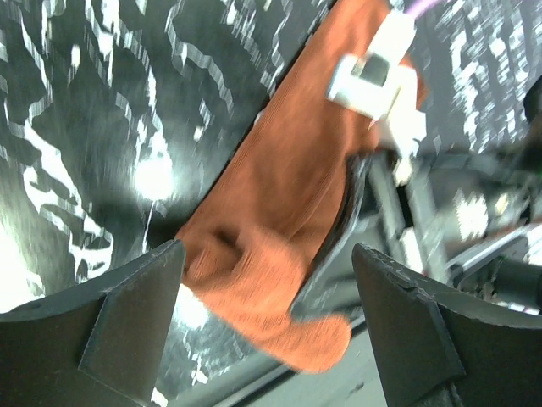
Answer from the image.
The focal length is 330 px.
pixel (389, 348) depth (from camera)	11 centimetres
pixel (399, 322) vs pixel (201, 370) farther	Pixel (201, 370)
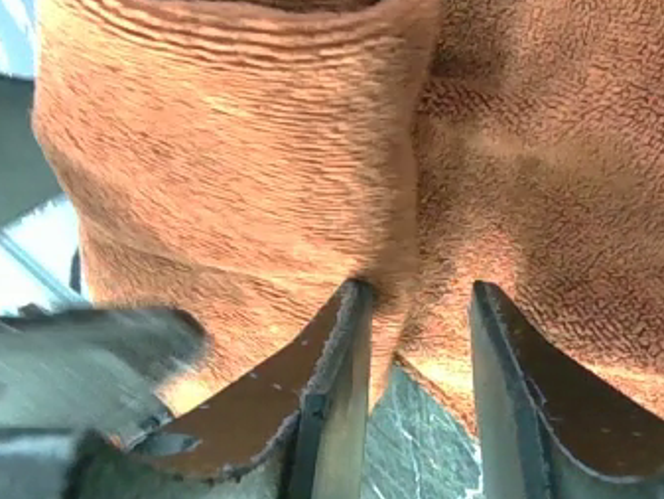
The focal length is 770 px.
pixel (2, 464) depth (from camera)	4 centimetres
